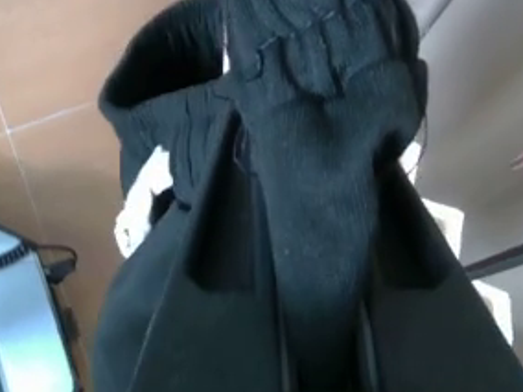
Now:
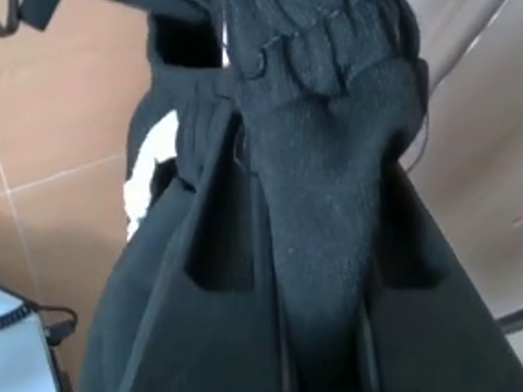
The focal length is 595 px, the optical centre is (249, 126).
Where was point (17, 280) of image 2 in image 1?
[18, 219]
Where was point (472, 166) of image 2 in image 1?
[478, 99]
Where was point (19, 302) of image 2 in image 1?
[17, 242]
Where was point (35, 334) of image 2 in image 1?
[35, 272]
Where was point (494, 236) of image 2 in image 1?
[500, 171]
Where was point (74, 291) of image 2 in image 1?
[75, 231]
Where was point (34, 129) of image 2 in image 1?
[30, 68]
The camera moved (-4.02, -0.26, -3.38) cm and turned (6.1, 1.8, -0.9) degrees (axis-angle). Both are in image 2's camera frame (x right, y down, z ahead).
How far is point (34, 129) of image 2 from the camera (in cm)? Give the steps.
Same point in image 1: (30, 68)
Lens distortion: small
With the camera's turn undone = (30, 68) rotated by (-6.1, -1.8, 0.9) degrees = (10, 128)
Disparity in x = 10 − 34 = -24 px
Pixels from centre = 10 − 249 = -239 px
Depth = (focal length × move right − pixels from centre × move ahead) ÷ disparity = (595 × (-4.02) − (-239) × (-3.38)) ÷ (-24) = (-2391.9 − 807.82) ÷ (-24) = -3199.72 ÷ (-24) = 133.3 cm
